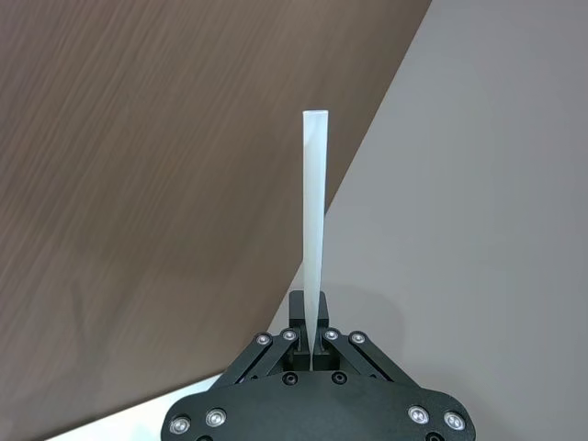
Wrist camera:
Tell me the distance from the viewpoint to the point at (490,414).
499 millimetres

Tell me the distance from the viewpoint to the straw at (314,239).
150 millimetres

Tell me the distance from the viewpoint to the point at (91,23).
227 millimetres

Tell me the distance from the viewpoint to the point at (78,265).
305 millimetres

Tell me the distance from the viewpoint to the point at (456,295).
545 millimetres

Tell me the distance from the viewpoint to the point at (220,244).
481 millimetres

